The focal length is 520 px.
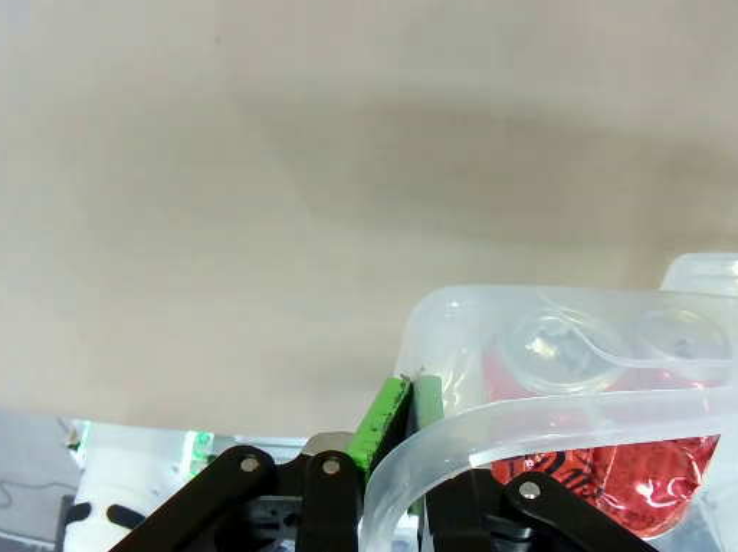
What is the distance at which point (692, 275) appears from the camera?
36.5 centimetres

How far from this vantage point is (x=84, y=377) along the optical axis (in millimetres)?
398

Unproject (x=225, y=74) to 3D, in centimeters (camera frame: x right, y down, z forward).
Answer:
(-8.1, -11.4, 27.3)

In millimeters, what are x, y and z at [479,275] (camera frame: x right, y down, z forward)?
(77, -1, 359)

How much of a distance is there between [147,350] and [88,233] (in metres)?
0.108

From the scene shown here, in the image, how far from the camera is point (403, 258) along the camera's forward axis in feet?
1.139

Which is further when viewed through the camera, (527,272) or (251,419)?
(251,419)

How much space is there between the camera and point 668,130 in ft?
0.983

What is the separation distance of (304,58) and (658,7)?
217 mm

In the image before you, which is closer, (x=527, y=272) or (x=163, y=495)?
(x=527, y=272)

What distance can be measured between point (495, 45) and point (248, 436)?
1.227ft

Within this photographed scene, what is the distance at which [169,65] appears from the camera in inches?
10.50

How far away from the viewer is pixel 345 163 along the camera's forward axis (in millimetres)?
307

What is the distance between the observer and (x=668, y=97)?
0.286m

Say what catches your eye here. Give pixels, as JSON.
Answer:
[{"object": "tub", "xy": [563, 391]}]

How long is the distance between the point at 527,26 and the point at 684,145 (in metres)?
0.144

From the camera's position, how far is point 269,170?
0.307 meters
